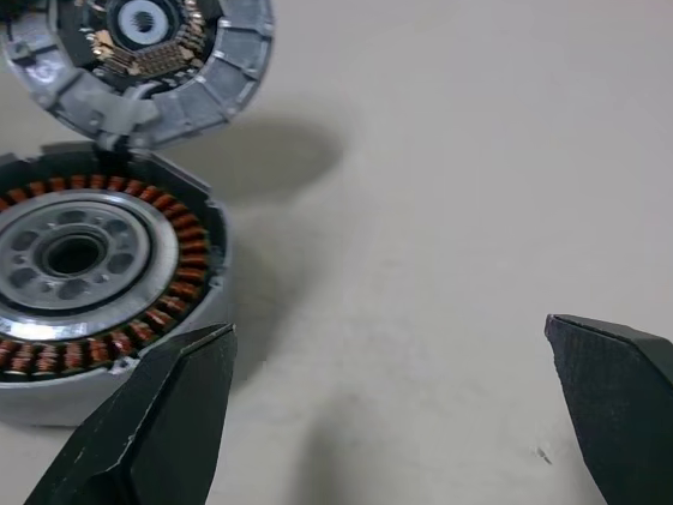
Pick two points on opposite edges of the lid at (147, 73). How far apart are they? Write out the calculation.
Physical span ≈ 8.3 cm
Edge pixels: (16, 73), (263, 73)
Apparent span = 263 - 16 = 247 px
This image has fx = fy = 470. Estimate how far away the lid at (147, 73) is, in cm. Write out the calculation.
Distance = focal length · physical span / apparent span = 470 · 8.3 / 247 = 15.8 cm
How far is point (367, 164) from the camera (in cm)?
22.1
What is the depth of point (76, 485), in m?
0.054
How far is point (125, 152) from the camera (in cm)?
16.5
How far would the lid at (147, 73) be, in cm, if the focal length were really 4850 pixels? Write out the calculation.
Distance = focal length · physical span / apparent span = 4850 · 8.3 / 247 = 163.0 cm
